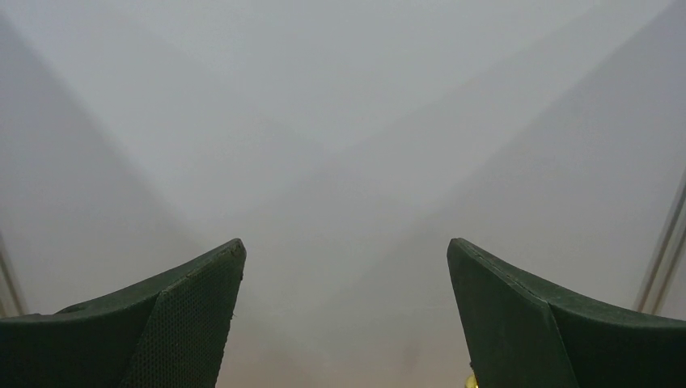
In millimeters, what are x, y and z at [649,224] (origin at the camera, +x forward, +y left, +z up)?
(659, -574, -51)

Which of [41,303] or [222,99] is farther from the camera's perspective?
[41,303]

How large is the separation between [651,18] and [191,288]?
722 millimetres

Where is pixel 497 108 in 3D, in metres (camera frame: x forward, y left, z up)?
(0.560, -0.240, 0.143)

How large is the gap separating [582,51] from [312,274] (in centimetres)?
57.6

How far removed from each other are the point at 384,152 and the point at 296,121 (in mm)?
150

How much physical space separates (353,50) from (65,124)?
0.451 metres

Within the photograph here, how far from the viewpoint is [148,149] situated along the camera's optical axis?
545 millimetres

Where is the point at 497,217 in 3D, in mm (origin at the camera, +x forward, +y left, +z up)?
(630, -269, -35)

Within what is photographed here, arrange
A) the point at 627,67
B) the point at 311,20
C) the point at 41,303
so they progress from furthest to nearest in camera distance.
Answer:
1. the point at 41,303
2. the point at 627,67
3. the point at 311,20

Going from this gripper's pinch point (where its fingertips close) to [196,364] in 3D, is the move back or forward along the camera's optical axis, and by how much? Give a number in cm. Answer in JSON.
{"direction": "back", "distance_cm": 5.0}

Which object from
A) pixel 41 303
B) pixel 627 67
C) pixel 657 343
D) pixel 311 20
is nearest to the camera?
pixel 657 343

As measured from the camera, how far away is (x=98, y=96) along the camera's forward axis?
51.4 centimetres

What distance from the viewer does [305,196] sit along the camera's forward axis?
590mm

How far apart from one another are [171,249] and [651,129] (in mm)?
852

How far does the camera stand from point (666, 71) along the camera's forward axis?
1.818 feet

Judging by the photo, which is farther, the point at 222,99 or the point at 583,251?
the point at 583,251

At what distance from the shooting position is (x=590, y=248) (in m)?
0.669

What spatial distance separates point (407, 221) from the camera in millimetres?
620

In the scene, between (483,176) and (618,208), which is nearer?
(483,176)

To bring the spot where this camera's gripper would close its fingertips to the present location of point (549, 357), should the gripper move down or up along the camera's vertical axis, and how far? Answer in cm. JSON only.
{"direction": "down", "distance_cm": 1.7}

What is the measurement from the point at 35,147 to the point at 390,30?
569 millimetres

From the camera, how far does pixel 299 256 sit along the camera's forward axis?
2.057 feet

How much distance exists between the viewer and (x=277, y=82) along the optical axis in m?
0.525

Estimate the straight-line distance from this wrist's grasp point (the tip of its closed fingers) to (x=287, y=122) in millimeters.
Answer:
431

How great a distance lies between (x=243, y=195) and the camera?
1.909ft

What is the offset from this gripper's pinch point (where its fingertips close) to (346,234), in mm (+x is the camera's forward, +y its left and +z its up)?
(470, 4, -46)
